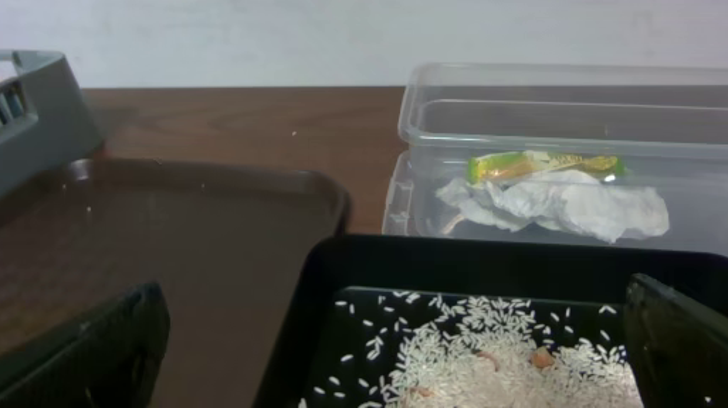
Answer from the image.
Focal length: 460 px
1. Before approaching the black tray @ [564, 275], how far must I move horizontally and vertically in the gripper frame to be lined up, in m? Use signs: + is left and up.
(-0.114, -0.124)
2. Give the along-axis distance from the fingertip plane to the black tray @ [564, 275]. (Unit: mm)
164
